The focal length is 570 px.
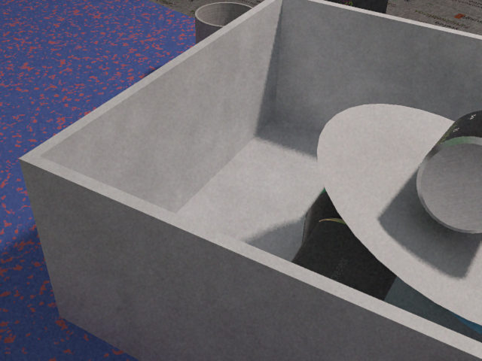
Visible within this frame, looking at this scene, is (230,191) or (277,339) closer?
(277,339)

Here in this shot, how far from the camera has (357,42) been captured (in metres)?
0.65

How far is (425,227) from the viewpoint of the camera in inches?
18.01

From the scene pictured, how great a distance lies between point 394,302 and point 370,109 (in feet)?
0.58

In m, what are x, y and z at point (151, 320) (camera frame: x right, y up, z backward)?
(-0.066, -0.104, -0.424)

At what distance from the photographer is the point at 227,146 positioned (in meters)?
0.67

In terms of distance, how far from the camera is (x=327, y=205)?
0.54 m

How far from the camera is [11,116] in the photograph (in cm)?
75.9

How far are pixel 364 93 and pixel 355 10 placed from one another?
9.9 centimetres

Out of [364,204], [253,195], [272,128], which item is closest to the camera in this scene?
[364,204]

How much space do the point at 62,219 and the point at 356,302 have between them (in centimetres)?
22.1

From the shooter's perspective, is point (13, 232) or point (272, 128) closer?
point (13, 232)

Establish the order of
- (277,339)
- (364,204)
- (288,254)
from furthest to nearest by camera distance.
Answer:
1. (288,254)
2. (364,204)
3. (277,339)

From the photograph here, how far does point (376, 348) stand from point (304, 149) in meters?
0.42

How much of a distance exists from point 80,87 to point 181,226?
0.54 metres

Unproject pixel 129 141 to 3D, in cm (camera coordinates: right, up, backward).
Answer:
(-9.6, 3.3, -49.1)

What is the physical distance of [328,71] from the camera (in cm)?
68.8

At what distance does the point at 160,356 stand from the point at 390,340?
8.17 inches

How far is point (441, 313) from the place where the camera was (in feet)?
1.68

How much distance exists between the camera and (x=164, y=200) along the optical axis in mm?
579

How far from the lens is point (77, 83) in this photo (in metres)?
0.83

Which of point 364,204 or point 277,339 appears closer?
point 277,339

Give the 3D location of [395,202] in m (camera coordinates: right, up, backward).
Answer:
(0.126, -0.018, -0.469)
